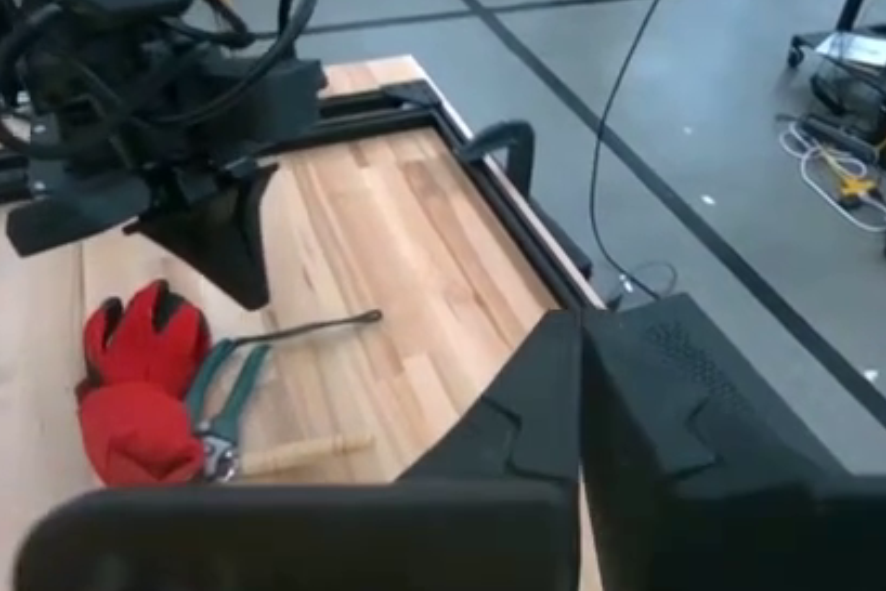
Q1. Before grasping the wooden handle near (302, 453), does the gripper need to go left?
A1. yep

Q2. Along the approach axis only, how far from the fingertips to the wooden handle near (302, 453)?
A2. 0.308 m

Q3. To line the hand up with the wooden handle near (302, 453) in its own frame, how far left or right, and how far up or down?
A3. left 0.158 m and down 0.273 m

